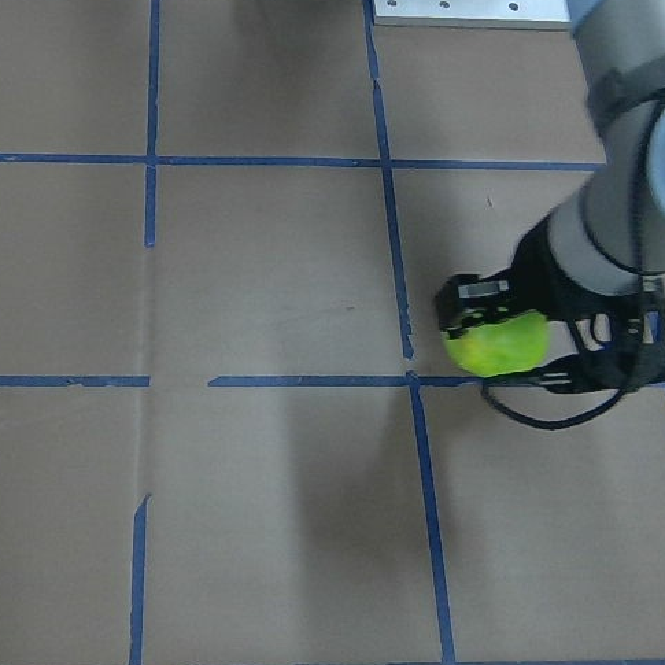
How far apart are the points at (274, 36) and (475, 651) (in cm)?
64.5
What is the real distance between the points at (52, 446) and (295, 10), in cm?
55.8
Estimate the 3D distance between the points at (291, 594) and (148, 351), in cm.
24.1
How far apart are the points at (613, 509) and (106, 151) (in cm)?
57.8
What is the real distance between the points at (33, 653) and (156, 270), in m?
0.35
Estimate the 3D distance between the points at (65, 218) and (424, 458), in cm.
40.6
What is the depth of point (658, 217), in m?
0.52
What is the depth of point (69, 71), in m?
1.03
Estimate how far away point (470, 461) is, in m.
0.83
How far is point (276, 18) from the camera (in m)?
1.08
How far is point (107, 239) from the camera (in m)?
0.92
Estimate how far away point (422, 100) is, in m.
1.03
